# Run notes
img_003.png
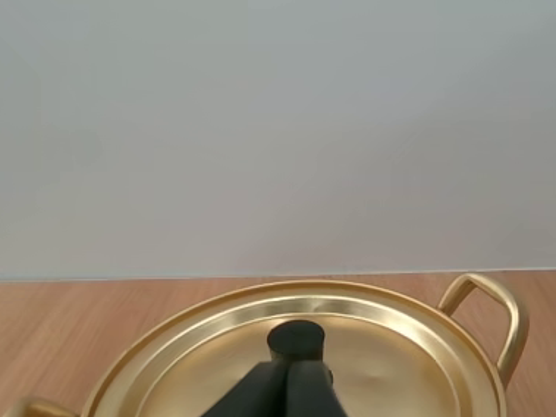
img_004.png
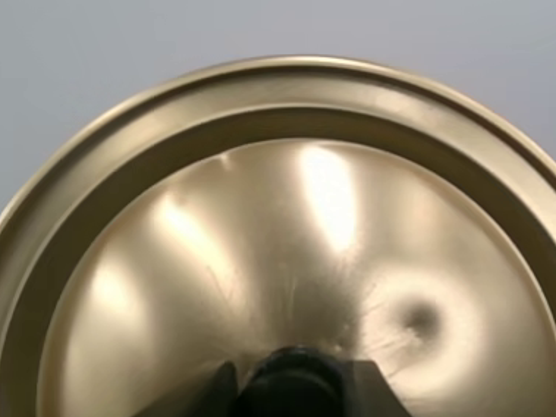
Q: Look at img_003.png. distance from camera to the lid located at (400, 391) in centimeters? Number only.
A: 22.9
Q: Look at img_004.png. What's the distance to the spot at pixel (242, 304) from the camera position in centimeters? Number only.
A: 14.5
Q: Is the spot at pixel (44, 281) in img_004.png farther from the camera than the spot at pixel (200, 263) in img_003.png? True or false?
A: False
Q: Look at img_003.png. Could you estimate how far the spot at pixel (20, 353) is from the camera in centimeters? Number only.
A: 39.3
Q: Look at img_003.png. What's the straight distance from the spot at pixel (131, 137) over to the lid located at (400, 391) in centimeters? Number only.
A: 27.2
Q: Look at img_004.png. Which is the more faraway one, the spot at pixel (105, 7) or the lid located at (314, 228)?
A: spot at pixel (105, 7)
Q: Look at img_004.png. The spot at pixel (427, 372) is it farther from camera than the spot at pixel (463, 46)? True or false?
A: False
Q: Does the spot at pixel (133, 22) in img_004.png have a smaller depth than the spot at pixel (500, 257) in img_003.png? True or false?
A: True
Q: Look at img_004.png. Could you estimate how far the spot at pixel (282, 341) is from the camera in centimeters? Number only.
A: 14.1
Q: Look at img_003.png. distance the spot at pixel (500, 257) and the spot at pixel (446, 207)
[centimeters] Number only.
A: 6.4
